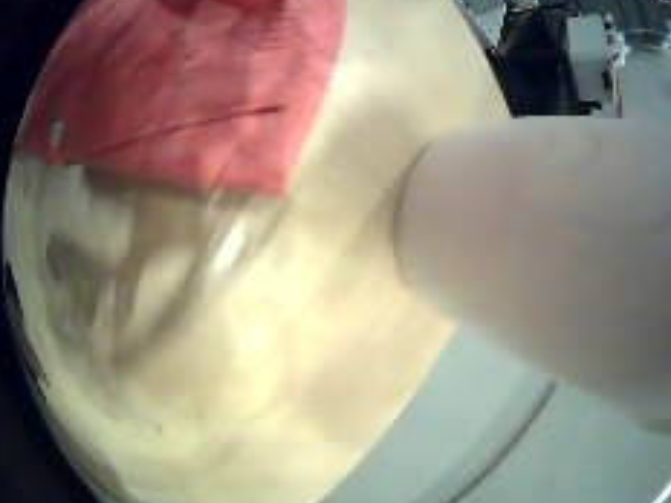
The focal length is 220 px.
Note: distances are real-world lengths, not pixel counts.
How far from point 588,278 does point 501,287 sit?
3.8 centimetres

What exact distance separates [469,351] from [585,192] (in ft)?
2.203

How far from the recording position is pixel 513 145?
7.2 cm

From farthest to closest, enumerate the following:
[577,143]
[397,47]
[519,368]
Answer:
[519,368] > [397,47] > [577,143]

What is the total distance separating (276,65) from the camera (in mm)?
76

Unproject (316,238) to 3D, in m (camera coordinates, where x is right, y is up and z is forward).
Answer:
(-0.011, 0.007, 0.124)

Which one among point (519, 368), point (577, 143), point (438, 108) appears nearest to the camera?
point (577, 143)

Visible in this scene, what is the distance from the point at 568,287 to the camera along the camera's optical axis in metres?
0.049

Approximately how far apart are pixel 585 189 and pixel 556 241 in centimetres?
2.4

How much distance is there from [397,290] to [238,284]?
0.364ft

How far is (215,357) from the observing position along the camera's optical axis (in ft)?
0.390

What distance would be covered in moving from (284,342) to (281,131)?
0.118 metres

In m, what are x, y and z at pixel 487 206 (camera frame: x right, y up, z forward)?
(0.067, 0.020, 0.080)

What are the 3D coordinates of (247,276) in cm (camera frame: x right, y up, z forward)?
(-4.7, -1.3, 11.5)

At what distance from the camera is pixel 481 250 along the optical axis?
3.26 inches

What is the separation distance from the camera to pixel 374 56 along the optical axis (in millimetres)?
99

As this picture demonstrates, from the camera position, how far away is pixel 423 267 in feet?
0.405

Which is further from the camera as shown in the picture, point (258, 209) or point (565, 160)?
point (258, 209)

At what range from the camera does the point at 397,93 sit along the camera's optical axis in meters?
0.112

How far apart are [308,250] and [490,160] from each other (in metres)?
0.108

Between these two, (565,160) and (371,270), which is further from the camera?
(371,270)

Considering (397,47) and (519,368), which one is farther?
(519,368)

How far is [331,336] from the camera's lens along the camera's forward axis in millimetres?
149
